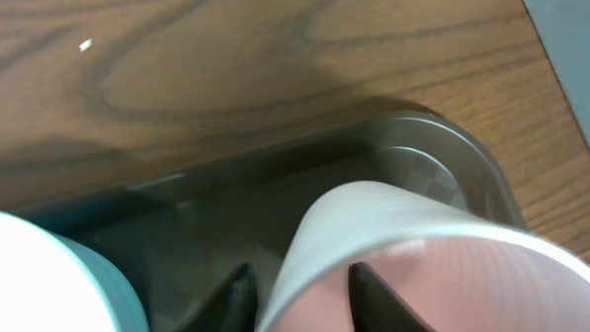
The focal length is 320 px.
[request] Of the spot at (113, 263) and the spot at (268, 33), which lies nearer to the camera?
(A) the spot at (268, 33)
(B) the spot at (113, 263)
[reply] B
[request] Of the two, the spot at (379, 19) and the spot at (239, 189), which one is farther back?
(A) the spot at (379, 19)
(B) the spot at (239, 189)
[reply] A
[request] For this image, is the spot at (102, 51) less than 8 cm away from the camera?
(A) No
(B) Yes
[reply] A
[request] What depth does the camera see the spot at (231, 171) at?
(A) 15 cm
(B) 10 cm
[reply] A
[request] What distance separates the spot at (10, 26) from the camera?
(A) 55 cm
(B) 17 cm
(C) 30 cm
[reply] B
